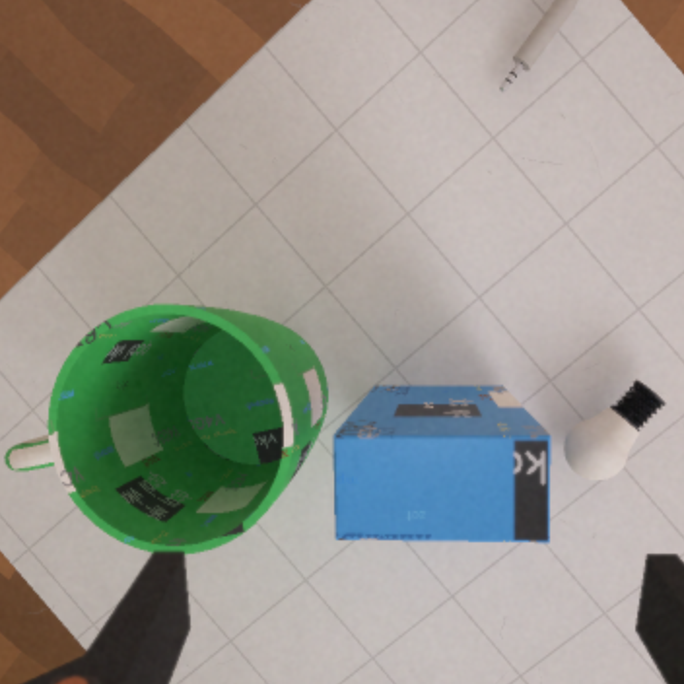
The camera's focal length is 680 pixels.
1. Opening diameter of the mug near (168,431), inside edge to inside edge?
7.8 cm
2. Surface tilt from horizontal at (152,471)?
88 degrees
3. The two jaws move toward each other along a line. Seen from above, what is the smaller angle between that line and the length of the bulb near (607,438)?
49 degrees
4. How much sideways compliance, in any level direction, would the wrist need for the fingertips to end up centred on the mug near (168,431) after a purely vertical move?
8.5 cm
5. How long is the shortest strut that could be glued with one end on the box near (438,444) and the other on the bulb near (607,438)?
2.6 cm
